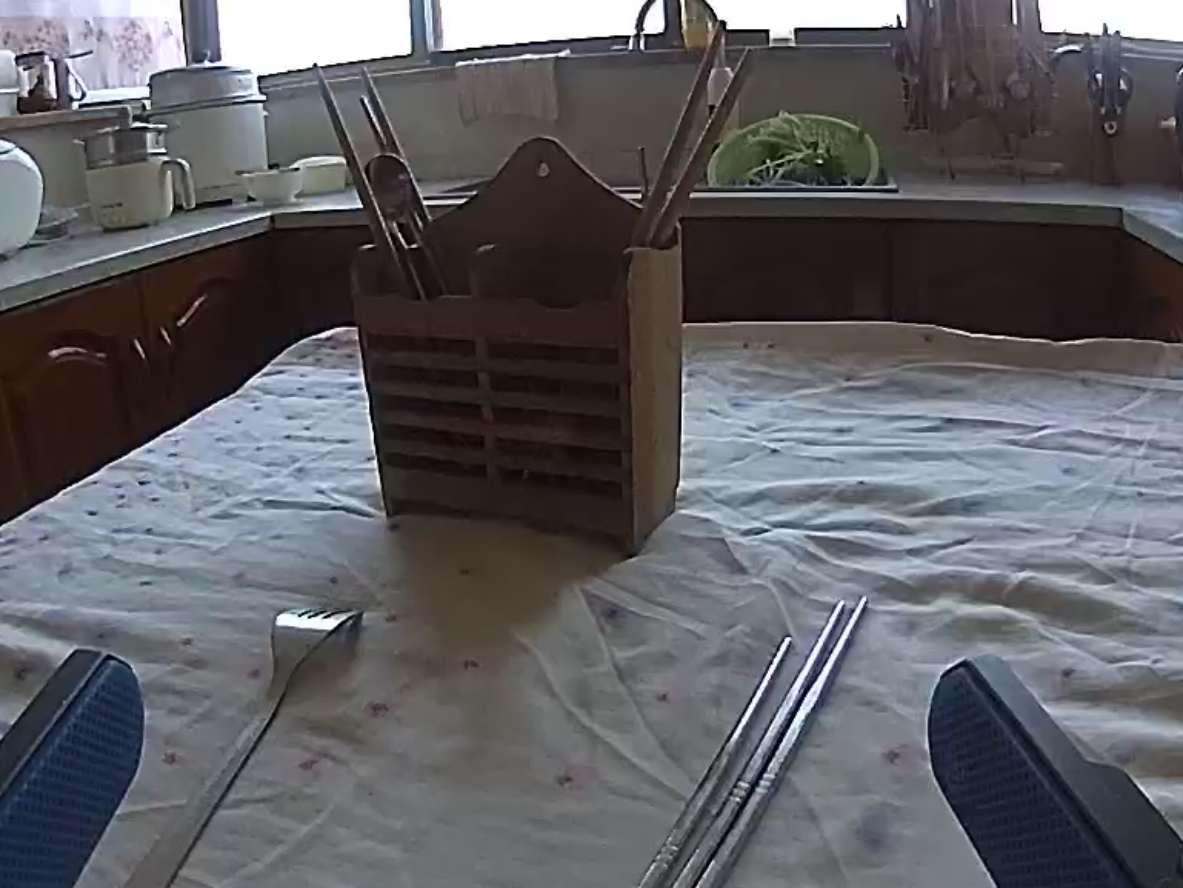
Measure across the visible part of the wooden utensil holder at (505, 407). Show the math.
Physical size ~ 15.5 cm
Edge pixels: (369, 399), (680, 396)
Size in pixels = sqrt((680 - 369)**2 + (399 - 396)**2) = 311 px
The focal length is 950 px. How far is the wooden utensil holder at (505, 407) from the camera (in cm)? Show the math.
Depth = focal length * physical size / size in pixels = 950 * 15.5 / 311 = 47.3 cm
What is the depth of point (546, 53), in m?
2.12
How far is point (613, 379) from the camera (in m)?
0.41
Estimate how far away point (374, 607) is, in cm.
39.6
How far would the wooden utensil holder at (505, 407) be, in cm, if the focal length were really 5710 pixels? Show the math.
Depth = focal length * physical size / size in pixels = 5710 * 15.5 / 311 = 284.6 cm
